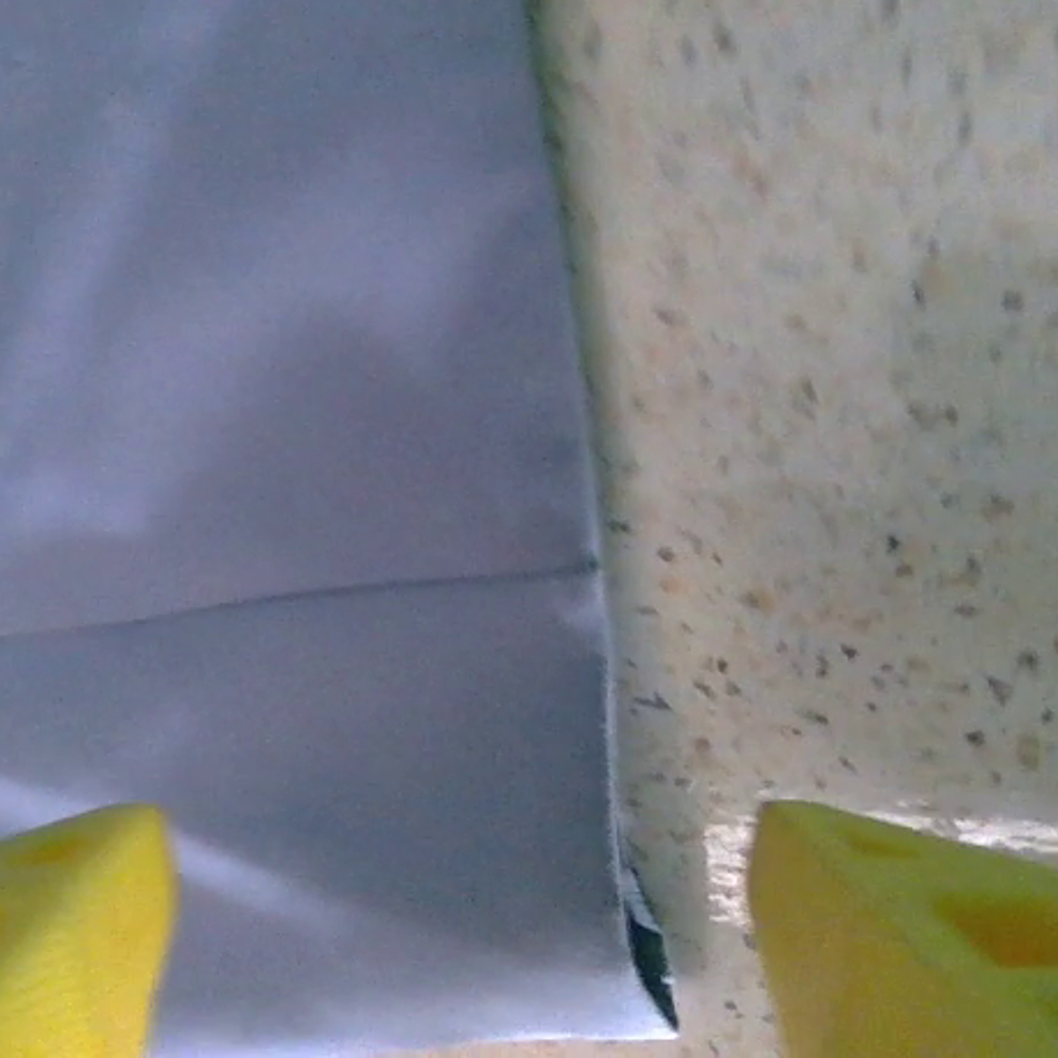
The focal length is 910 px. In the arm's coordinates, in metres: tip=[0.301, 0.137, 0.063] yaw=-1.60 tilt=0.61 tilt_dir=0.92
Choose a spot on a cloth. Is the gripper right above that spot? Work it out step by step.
Cloth: pixel (165, 412)
Where the gripper would land: (620, 706)
Error right in the picture ≈ -0.090 m
Error up in the picture ≈ 0.044 m
Picture right, in the arm's axes = (cos(yaw), sin(yaw)) = (cos(-1.60), sin(-1.60)) = (-0.029, -1.000)
Picture up, in the arm's axes = (-sin(yaw), cos(yaw)) = (1.000, -0.029)
Move = error right × picture right + error up × picture up = -0.090 × (-0.029, -1.000) + 0.044 × (1.000, -0.029) = (0.047, 0.089) m
New position = tip + move = (0.301, 0.137) + (0.047, 0.089) = (0.348, 0.226) m
Length of the move = √(0.047² + 0.089²) = 0.101 m
Lined up (within 0.02 m)? 0.101 ≥ 0.02, so no
